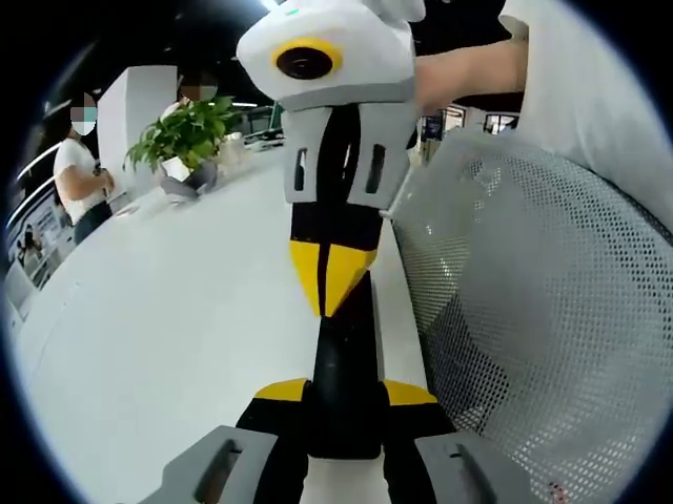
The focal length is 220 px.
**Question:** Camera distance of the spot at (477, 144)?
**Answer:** Around 17.8 centimeters.

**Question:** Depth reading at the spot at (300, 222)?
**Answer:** Around 12.8 centimeters.

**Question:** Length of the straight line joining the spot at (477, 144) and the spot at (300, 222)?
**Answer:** Around 20.4 centimeters.

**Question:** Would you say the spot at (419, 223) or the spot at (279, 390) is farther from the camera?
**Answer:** The spot at (419, 223).

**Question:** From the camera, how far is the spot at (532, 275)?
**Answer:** Around 10.8 centimeters.

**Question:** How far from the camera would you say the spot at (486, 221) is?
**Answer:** Around 15.6 centimeters.

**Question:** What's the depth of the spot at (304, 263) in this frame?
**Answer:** Around 13.3 centimeters.

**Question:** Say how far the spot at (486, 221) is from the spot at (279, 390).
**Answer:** Around 18.8 centimeters.

